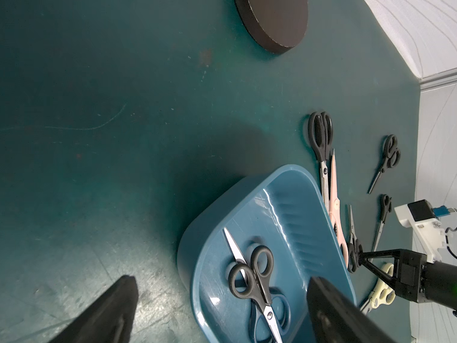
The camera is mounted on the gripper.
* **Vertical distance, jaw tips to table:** 4.2 in
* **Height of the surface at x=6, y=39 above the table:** 0.0 in
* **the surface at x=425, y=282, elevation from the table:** 3.8 in
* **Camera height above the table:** 7.4 in
